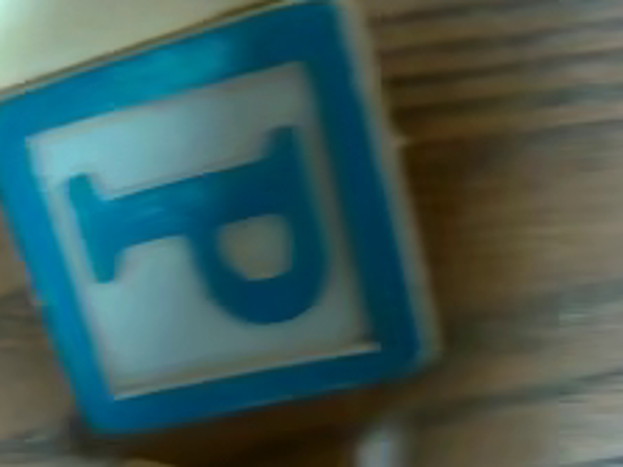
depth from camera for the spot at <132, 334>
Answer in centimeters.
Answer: The depth is 7.3 cm.
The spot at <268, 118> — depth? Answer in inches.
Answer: That's 2.7 in.
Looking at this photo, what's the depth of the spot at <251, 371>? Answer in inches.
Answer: About 2.9 in.
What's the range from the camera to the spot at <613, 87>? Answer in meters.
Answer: I'd say 0.096 m.
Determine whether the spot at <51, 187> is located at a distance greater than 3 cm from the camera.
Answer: Yes
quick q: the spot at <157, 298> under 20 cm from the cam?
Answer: Yes
